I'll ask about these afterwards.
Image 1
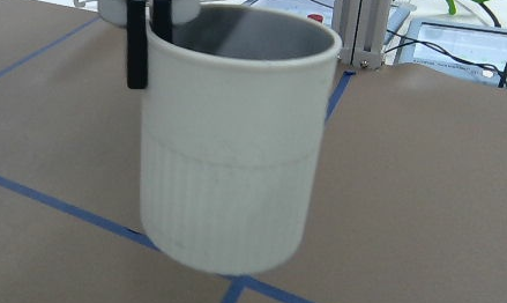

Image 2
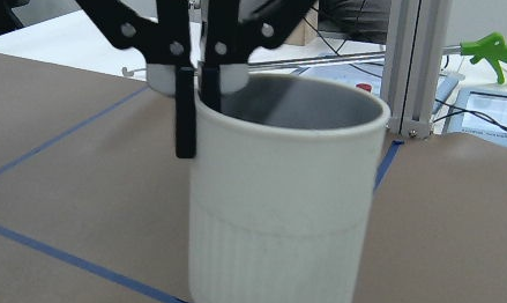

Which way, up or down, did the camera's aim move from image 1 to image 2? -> Up
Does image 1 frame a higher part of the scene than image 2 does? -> No
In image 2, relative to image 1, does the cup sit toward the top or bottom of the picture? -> Bottom
